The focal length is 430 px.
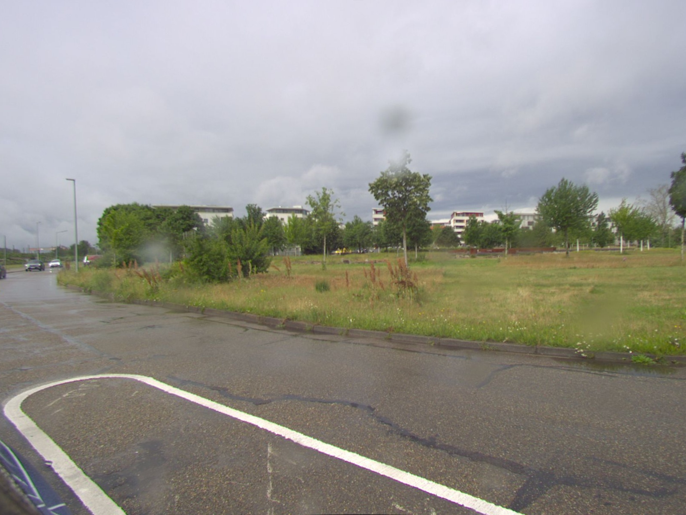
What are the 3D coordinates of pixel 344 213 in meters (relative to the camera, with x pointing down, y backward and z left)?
(-2.96, -29.76, -0.14)

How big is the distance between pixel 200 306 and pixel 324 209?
1792cm

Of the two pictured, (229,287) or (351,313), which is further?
(229,287)

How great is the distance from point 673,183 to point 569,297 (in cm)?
2212

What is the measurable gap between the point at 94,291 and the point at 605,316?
72.0 ft

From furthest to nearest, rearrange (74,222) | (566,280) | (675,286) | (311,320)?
(74,222) > (566,280) > (675,286) > (311,320)

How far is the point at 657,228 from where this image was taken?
211 feet

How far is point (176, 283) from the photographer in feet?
63.4

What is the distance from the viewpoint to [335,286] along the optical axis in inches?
581

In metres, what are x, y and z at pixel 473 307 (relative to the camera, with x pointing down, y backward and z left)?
(1.17, -10.13, -3.12)

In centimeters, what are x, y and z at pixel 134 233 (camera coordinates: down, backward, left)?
(-402, -7452, 3546)

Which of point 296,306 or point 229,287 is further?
point 229,287

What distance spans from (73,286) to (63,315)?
16.0 meters

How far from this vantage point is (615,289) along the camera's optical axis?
12319 millimetres

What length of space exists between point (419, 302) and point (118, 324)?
7533 mm

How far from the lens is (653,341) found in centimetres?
605

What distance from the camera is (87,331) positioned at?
9.49m

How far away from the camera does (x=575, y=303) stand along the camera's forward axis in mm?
10057

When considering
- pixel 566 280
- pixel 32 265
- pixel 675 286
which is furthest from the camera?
pixel 32 265

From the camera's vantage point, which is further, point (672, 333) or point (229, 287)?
point (229, 287)

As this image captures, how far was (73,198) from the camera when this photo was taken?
3703 cm

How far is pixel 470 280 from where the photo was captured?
17519 mm

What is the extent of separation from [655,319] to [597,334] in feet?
7.00
